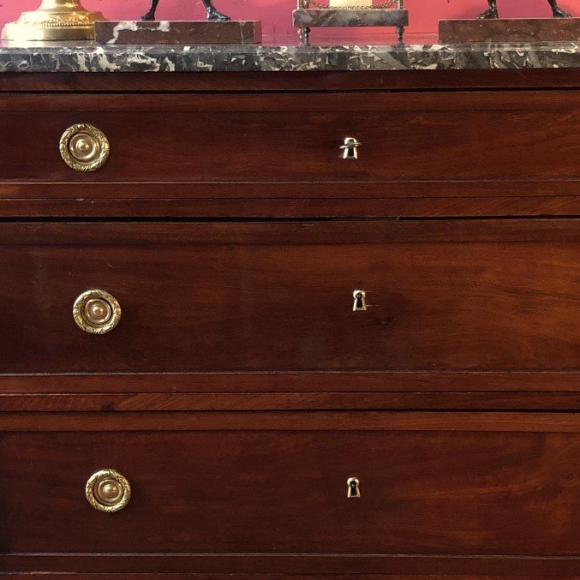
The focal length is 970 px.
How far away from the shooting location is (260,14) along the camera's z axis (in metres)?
1.80

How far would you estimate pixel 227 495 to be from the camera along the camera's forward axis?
1353 millimetres

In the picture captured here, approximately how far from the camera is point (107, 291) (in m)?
1.30

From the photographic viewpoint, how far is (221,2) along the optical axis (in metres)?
1.80

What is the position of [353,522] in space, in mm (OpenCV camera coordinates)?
(88, 322, 1348)

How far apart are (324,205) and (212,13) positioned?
379 mm

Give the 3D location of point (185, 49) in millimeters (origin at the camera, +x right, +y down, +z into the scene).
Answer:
(-128, -298, 1215)

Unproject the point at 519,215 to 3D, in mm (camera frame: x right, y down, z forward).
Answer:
(292, -95, 1224)

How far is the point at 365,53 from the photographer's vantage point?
116cm

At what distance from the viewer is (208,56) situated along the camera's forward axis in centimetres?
119

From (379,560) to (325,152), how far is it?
57cm

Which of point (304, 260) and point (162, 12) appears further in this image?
point (162, 12)

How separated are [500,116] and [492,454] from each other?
1.48 ft

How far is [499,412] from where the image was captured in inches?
50.7

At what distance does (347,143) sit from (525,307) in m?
0.31

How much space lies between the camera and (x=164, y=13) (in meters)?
1.81

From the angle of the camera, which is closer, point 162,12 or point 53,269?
point 53,269

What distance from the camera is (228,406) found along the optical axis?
4.33 ft

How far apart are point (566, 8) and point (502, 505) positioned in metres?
0.94

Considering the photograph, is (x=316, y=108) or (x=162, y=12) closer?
(x=316, y=108)

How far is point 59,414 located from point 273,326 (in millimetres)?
318
